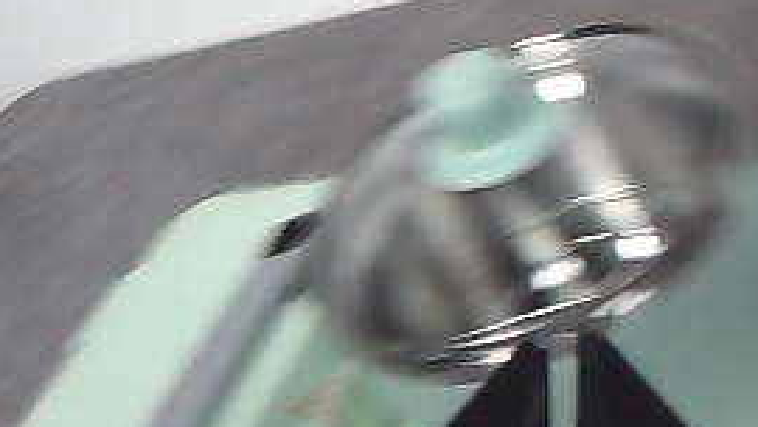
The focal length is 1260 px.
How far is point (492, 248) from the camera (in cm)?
40.0
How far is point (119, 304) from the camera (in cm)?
57.0
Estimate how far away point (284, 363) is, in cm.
45.8
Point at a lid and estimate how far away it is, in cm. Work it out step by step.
Position in the image: (554, 172)
Opposite edges: (312, 278), (732, 104)
Size in the image = sqrt((732 - 312)^2 + (278 - 104)^2) = 455 px
Physical size: about 14.8 cm
Distance from the camera = focal length * physical size / size in the image = 1260 * 14.8 / 455 = 41.0 cm
